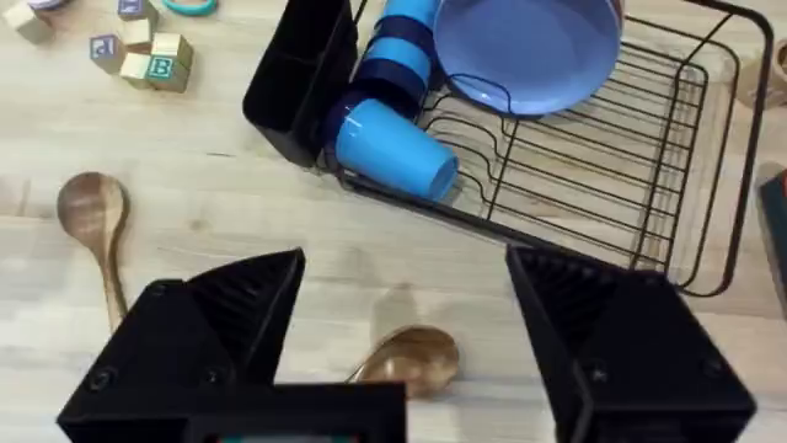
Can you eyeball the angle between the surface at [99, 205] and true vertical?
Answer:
~76 degrees
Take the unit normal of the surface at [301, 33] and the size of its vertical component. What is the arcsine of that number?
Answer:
~10 degrees
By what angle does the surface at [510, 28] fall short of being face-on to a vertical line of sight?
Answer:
~72 degrees
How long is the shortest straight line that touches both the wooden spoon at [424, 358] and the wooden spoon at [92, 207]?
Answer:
~24.7 centimeters
